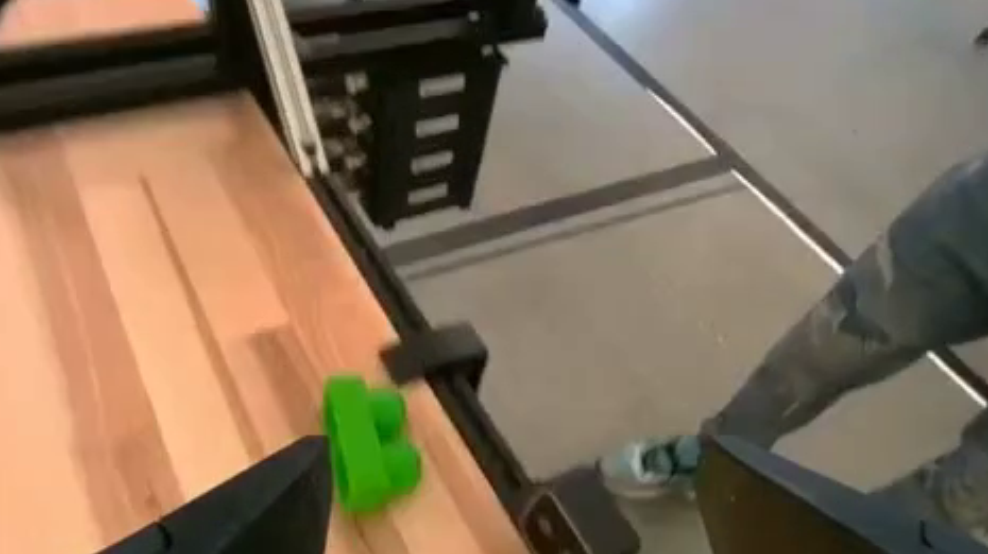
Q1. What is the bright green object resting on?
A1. The wooden tabletop

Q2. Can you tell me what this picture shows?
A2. A gripper's dark fingers are over the edge of a wooden tabletop with a bright green plastic-looking object on it, while a person's leg and shoe can be seen beyond the table on a grey floor.

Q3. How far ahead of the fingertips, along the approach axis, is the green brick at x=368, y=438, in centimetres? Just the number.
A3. 20.1

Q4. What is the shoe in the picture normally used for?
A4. Protecting a foot while walking

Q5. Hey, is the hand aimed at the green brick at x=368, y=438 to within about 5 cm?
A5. Nope

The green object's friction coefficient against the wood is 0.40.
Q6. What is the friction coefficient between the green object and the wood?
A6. The friction coefficient is 0.40.

